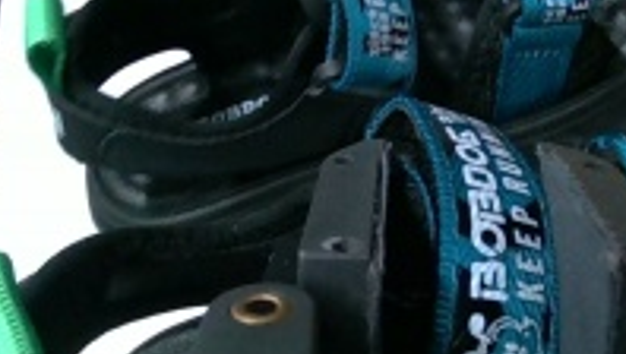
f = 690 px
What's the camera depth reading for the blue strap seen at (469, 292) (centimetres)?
8.3 centimetres.

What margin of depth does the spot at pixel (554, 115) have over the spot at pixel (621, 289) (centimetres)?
11.5 centimetres.

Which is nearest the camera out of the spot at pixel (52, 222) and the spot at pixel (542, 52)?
The spot at pixel (542, 52).

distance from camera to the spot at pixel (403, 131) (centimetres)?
11.8 centimetres.

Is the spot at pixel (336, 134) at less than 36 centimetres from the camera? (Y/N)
Y.

